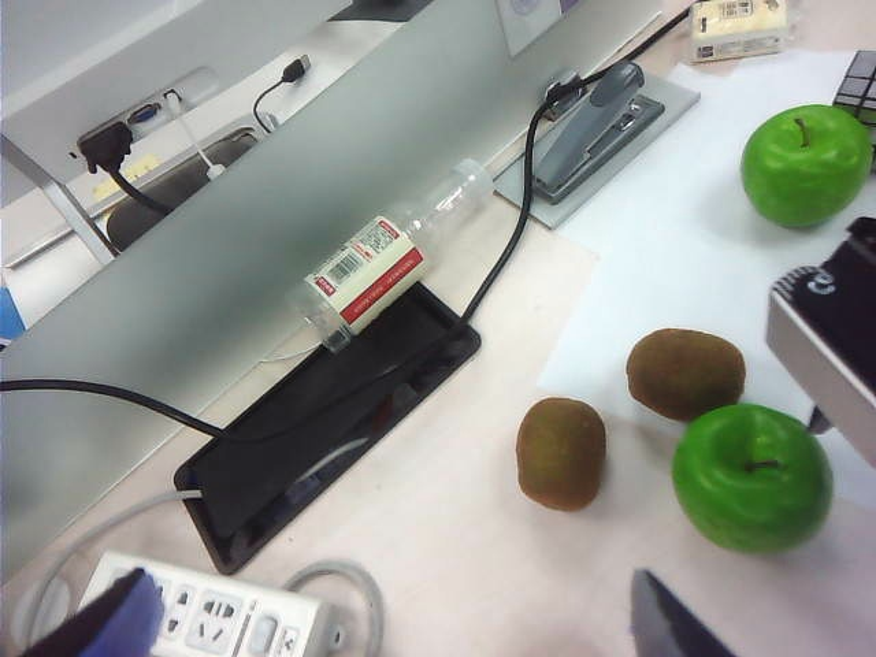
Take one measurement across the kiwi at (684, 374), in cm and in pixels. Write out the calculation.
Real span: about 5.8 cm
Edges: (677, 420), (692, 331)
Span in the image = sqrt((692 - 677)^2 + (420 - 331)^2) = 90 px
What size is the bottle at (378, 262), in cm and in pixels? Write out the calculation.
Real span: about 19.8 cm
Edges: (311, 324), (482, 169)
Span in the image = sqrt((482 - 311)^2 + (324 - 169)^2) = 231 px
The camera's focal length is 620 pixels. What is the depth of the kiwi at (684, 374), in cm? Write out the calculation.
Distance = focal length * real span / span in the image = 620 * 5.8 / 90 = 40.0 cm
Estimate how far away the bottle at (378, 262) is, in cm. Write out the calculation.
Distance = focal length * real span / span in the image = 620 * 19.8 / 231 = 53.1 cm
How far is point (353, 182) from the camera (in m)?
0.511
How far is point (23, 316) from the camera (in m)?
0.614
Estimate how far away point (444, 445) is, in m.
0.464
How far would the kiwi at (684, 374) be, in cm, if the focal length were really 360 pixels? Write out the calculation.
Distance = focal length * real span / span in the image = 360 * 5.8 / 90 = 23.2 cm
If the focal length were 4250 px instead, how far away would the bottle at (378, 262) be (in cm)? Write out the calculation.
Distance = focal length * real span / span in the image = 4250 * 19.8 / 231 = 364.3 cm
